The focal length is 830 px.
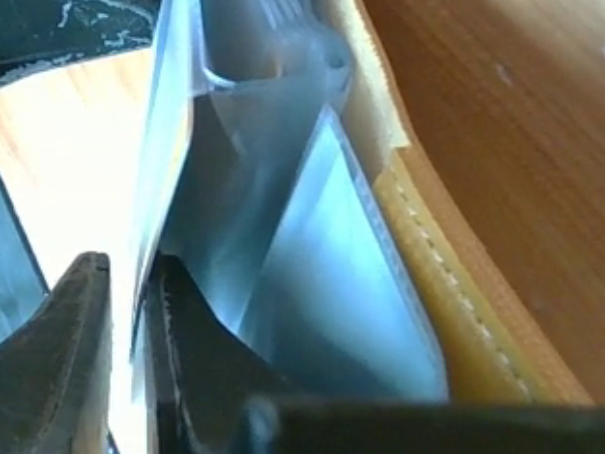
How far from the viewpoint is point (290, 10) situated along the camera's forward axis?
4.59 inches

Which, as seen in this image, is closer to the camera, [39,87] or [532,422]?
[532,422]

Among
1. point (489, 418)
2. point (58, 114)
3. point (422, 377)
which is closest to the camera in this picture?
point (489, 418)

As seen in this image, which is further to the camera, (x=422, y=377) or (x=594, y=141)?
(x=594, y=141)

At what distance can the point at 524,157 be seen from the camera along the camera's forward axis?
0.119 meters

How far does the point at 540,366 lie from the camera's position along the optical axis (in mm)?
79

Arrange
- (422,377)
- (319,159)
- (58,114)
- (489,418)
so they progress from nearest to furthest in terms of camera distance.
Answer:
(489,418), (422,377), (319,159), (58,114)

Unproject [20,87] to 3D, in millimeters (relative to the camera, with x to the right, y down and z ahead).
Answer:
(-109, -54, 305)

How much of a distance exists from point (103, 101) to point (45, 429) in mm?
184

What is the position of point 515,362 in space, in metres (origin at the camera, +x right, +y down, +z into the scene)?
(0.018, 0.012, 0.080)

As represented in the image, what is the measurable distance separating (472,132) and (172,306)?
0.163 feet

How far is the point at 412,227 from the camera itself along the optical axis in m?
0.091

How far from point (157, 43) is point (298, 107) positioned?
0.058 meters

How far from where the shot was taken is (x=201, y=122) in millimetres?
110

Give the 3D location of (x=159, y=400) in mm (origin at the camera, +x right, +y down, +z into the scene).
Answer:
(-14, 17, 81)

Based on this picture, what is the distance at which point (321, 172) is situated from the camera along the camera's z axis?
0.105 m

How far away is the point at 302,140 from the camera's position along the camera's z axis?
112 mm

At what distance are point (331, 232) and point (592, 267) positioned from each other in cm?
3.5

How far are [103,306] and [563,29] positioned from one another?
0.226 ft

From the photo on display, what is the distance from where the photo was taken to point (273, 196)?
11.7 centimetres

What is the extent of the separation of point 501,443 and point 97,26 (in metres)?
0.137

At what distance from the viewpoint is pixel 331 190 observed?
103 millimetres

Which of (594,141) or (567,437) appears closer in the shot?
(567,437)
